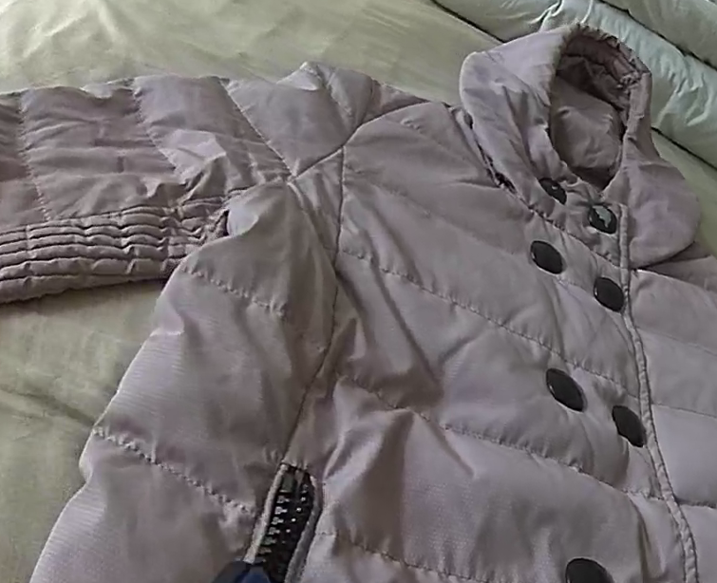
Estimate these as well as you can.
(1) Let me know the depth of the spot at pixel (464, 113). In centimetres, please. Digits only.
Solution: 41.3
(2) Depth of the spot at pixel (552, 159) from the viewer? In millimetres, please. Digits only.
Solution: 404
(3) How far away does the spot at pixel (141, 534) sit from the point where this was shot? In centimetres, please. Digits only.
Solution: 14.4
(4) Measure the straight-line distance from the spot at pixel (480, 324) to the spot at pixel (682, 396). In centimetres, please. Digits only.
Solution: 13.8
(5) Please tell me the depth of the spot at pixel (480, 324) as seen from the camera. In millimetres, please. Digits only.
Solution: 268
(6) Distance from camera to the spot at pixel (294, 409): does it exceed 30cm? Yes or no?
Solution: no
